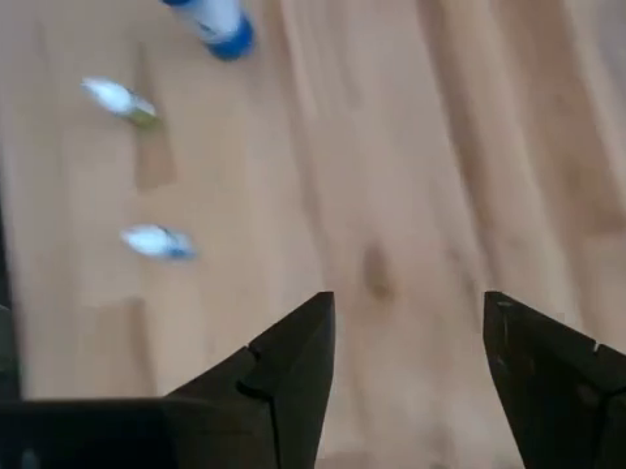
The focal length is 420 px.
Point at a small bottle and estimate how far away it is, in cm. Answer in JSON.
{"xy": [110, 93], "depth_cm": 25.4}
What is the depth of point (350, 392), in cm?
25.8
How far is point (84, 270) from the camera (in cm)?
28.8
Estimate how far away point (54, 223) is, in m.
0.294
